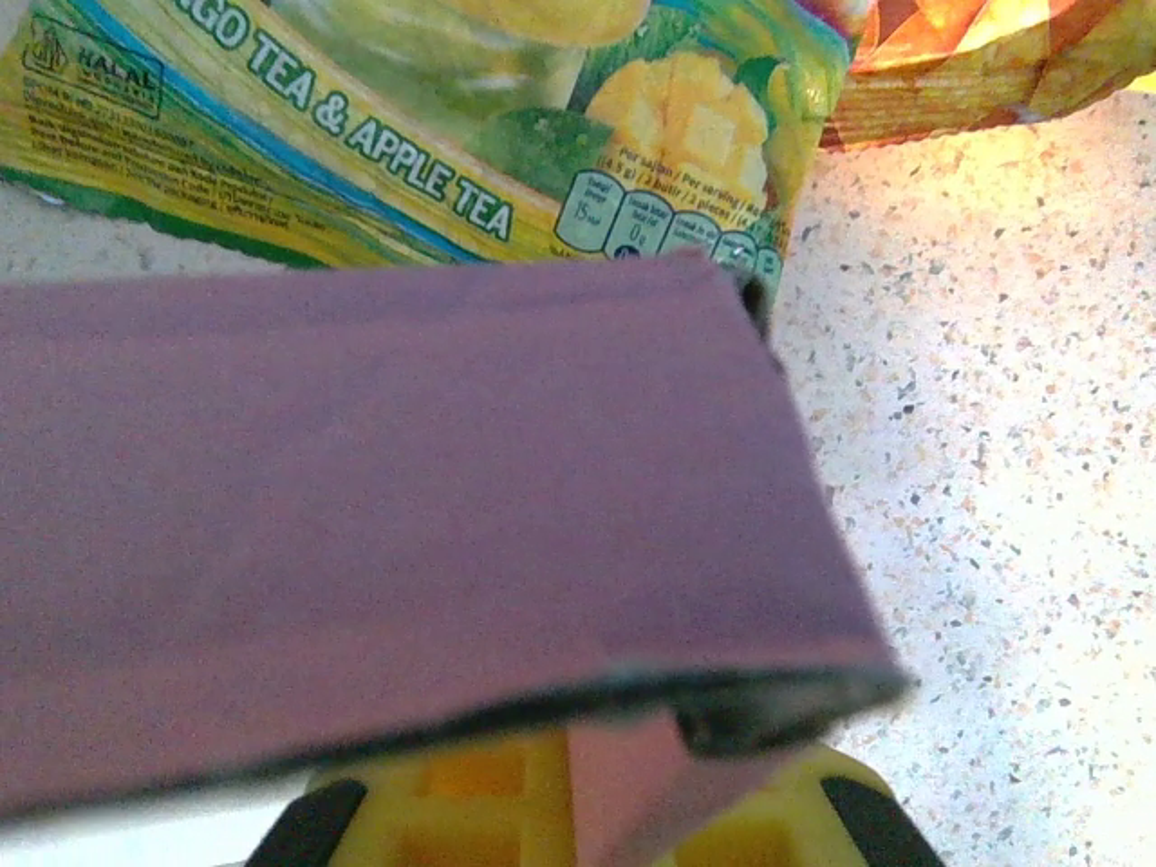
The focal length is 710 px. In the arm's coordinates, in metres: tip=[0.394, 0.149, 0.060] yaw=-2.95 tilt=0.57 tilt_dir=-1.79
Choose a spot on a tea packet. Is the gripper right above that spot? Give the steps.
Tea packet: pixel (414, 111)
Where the gripper would land: (531, 631)
Gap right in the picture ≈ -0.023 m
Gap up in the picture ≈ 0.088 m
Picture right, in the arm's axes = (cos(yaw), sin(yaw)) = (cos(-2.95), sin(-2.95)) = (-0.982, -0.190)
Picture up, in the arm's axes = (-sin(yaw), cos(yaw)) = (0.190, -0.982)
Move = gap right × picture right + gap up × picture up = -0.023 × (-0.982, -0.190) + 0.088 × (0.190, -0.982) = (0.039, -0.082) m
New position = tip + move = (0.394, 0.149) + (0.039, -0.082) = (0.433, 0.067) m
Distance to move = √(0.039² + (-0.082)²) = 0.091 m
Lined up (within 0.02 m)? 0.091 ≥ 0.02, so no
